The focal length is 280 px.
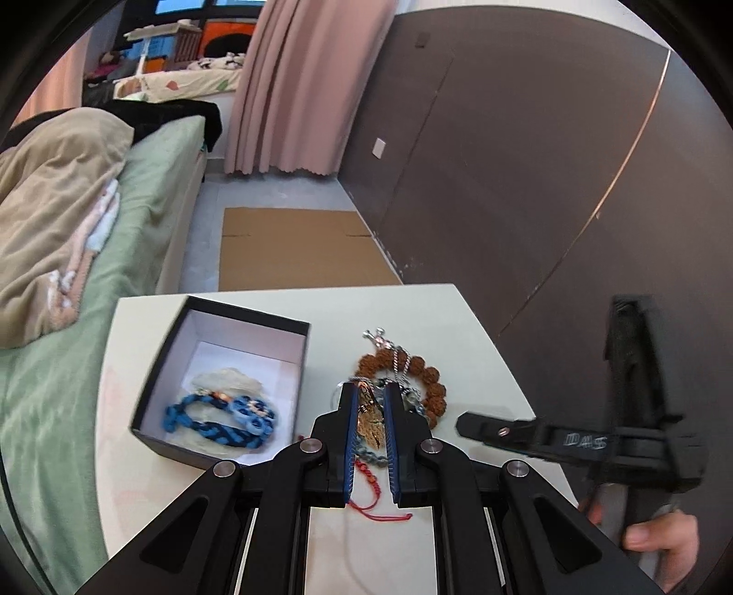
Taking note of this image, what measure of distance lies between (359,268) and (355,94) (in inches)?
39.98

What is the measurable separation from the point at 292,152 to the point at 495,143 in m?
1.144

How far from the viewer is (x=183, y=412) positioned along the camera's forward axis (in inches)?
6.71

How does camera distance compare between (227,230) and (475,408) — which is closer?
(475,408)

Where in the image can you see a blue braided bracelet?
(219,419)

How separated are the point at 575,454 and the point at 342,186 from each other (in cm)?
173.6

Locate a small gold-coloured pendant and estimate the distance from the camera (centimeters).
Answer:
(369, 419), 23.1 centimeters

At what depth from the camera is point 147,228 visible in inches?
13.96

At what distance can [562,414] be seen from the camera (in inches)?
20.94

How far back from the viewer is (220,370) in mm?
199

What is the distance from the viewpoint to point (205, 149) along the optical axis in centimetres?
96.1

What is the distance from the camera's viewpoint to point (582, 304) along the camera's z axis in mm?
488

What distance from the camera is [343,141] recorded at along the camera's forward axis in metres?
1.397

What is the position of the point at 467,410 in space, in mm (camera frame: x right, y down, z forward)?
(101, 94, 266)

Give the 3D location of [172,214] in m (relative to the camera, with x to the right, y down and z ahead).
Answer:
(-0.477, -0.251, 0.530)

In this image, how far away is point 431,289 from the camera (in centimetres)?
37.7

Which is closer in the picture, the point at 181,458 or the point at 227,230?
the point at 181,458

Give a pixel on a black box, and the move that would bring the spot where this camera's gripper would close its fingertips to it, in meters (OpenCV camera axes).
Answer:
[155, 389], offset (-0.143, 0.013, 0.015)

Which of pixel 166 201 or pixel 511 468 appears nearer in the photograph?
pixel 511 468

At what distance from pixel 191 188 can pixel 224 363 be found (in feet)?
2.910
